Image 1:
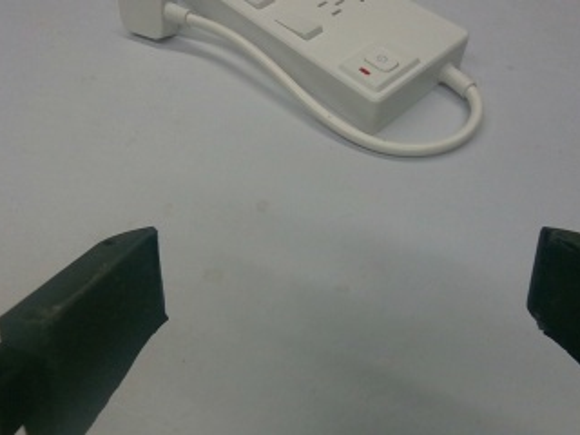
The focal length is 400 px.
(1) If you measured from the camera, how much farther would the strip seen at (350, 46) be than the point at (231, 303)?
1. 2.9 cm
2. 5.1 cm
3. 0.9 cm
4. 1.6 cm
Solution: 2
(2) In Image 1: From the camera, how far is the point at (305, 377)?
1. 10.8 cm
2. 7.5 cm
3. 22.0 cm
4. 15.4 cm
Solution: 4
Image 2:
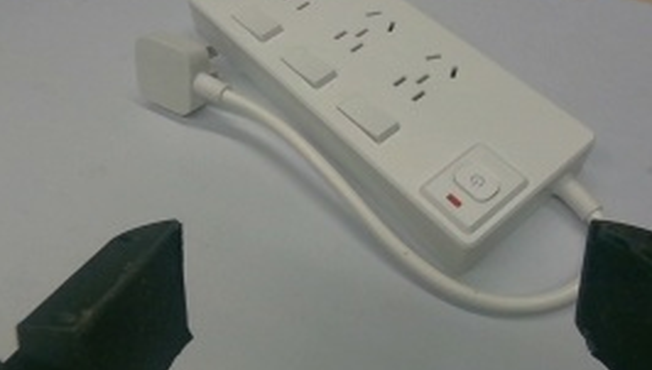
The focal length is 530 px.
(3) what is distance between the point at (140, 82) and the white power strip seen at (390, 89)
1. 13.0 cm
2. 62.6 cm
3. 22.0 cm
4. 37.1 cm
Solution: 1
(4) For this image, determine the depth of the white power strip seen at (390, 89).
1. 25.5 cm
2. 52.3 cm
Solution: 1
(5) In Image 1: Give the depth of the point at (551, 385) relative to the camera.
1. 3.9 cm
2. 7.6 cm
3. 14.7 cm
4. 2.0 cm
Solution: 3
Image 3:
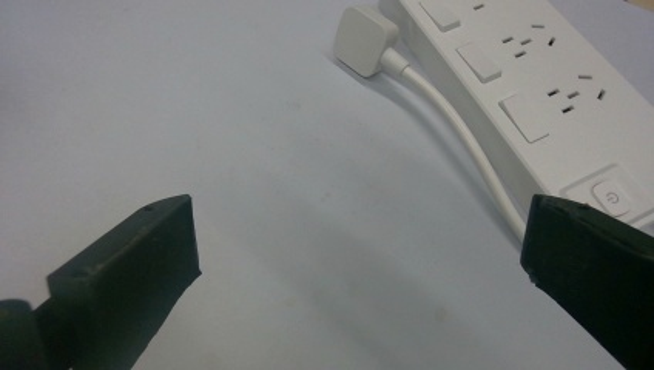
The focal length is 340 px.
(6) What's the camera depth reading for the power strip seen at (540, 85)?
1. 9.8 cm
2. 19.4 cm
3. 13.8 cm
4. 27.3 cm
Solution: 2
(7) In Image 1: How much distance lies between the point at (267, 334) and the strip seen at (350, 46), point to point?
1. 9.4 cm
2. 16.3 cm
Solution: 2
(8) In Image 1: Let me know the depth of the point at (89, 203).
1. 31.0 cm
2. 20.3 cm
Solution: 2
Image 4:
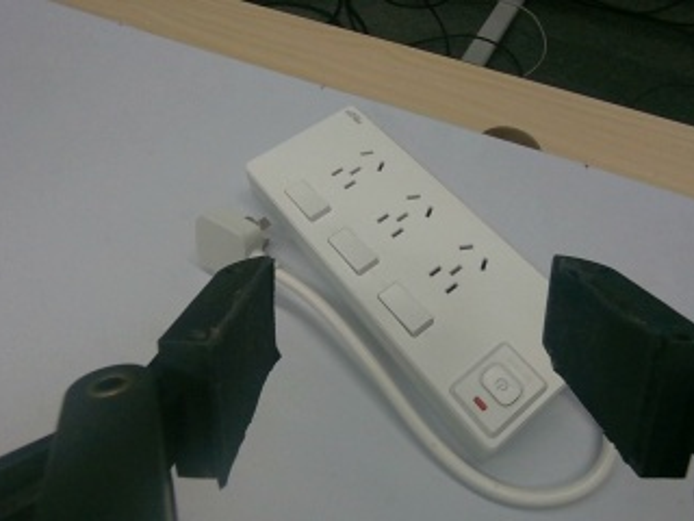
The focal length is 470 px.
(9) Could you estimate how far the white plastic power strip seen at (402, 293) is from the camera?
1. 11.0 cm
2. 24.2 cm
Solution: 2
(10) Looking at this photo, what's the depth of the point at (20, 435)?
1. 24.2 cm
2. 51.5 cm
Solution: 1
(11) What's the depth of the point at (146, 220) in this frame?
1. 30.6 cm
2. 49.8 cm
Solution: 1
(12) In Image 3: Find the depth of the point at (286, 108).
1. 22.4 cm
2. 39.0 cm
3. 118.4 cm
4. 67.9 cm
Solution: 1
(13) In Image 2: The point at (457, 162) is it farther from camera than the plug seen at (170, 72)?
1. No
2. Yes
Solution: 1
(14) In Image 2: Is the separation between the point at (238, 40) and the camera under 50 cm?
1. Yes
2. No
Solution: 1
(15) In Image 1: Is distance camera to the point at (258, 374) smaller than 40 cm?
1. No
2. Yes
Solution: 2
